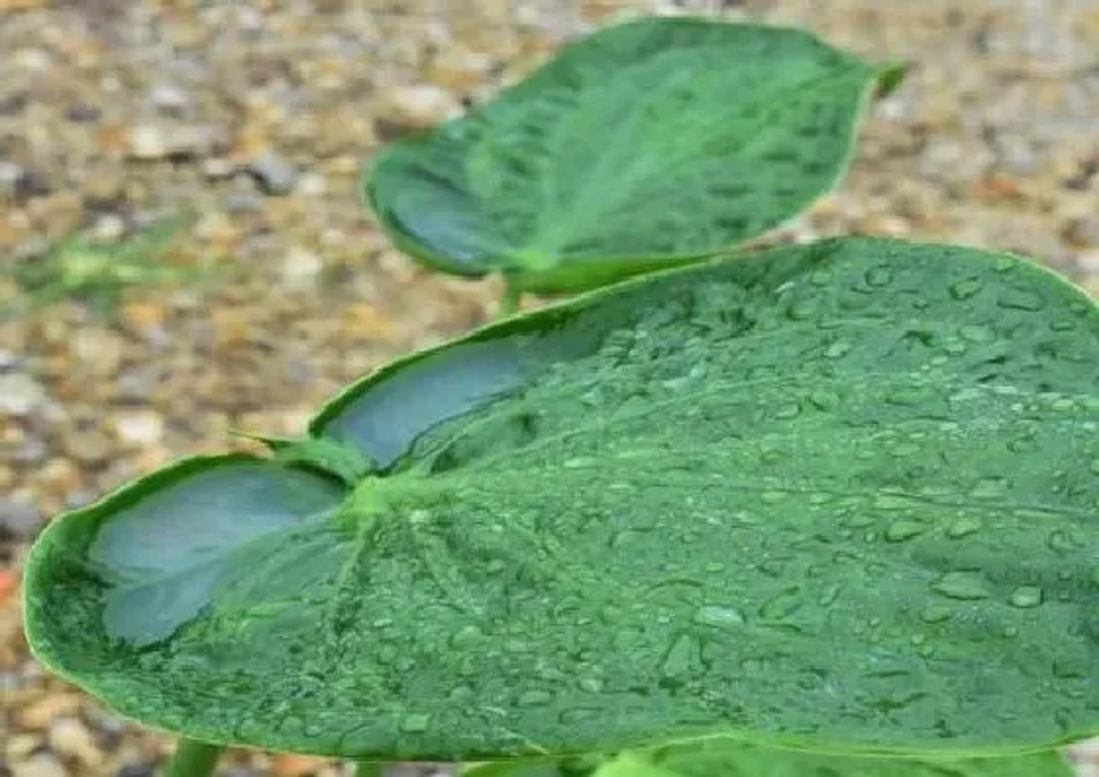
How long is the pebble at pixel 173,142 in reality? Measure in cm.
3.5 centimetres.
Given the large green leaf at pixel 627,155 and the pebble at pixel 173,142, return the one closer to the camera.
The large green leaf.
